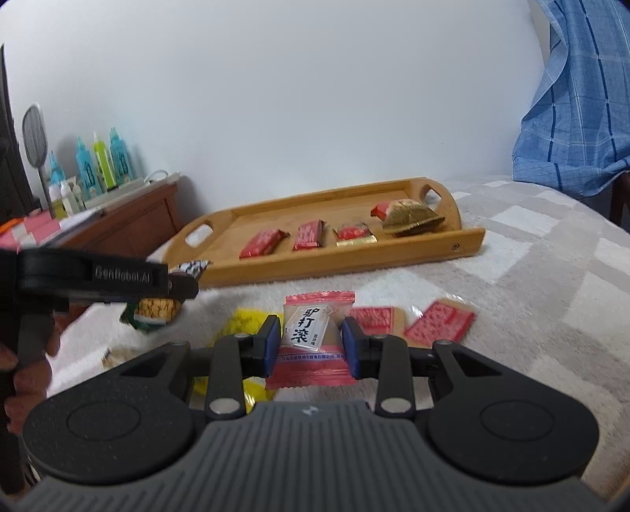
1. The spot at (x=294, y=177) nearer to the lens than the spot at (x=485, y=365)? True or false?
False
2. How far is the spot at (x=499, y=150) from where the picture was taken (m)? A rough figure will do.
0.59 metres
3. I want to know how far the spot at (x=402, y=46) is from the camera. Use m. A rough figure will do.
0.53 metres
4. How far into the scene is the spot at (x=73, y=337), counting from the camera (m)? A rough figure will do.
0.29 metres
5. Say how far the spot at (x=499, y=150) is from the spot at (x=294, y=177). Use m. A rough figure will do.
0.53 metres
